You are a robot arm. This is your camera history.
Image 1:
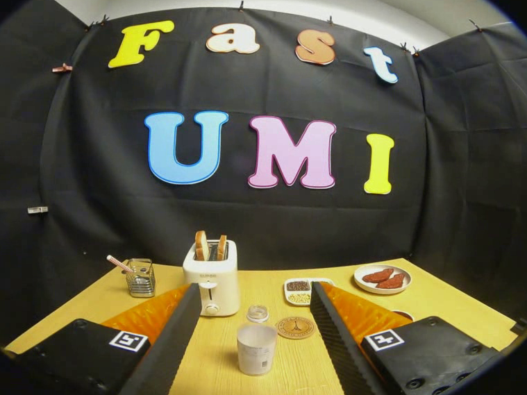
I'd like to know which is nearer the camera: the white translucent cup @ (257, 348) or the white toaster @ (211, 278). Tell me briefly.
The nearer one is the white translucent cup.

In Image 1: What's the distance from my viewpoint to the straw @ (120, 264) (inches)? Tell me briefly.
18.0 inches.

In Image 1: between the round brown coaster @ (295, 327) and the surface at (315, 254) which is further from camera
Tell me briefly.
Farther: the surface at (315, 254)

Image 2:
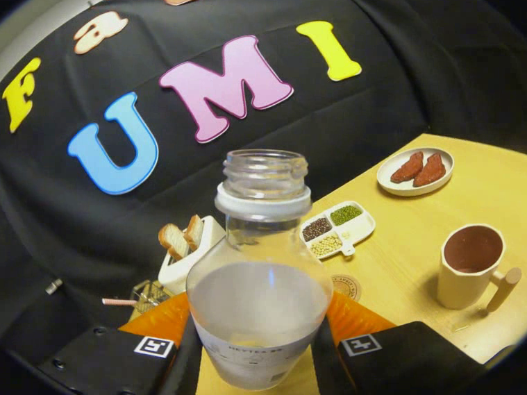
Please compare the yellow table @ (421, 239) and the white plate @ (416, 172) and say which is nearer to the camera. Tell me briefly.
The yellow table is nearer the lens.

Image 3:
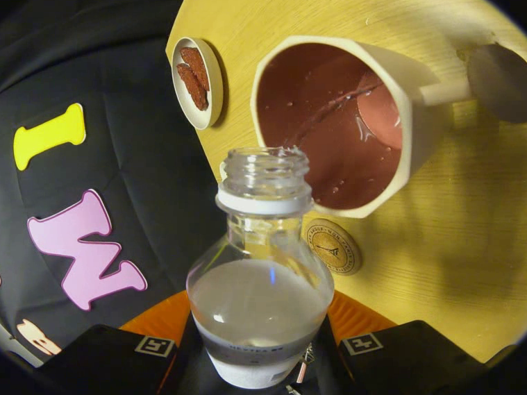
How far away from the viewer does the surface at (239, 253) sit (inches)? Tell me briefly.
I'd estimate 3.5 inches.

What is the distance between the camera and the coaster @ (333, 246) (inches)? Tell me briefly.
That's 11.7 inches.

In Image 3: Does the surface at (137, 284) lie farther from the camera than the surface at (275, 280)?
Yes.

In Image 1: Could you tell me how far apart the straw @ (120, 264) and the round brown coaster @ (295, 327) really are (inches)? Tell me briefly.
The distance is about 17.7 inches.

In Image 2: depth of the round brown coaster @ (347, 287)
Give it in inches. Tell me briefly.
Approximately 13.0 inches.

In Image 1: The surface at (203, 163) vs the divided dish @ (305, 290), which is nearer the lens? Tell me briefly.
The divided dish @ (305, 290) sits closer.

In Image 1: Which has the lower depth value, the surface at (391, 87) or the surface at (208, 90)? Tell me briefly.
It looks like the surface at (208, 90) is nearer.

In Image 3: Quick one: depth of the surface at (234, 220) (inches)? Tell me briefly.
Roughly 3.4 inches.

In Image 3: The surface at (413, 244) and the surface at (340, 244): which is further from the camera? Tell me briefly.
The surface at (340, 244) is more distant.

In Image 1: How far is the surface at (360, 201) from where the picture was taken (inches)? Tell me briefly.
I'd estimate 36.9 inches.

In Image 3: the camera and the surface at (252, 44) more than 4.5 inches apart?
Yes.

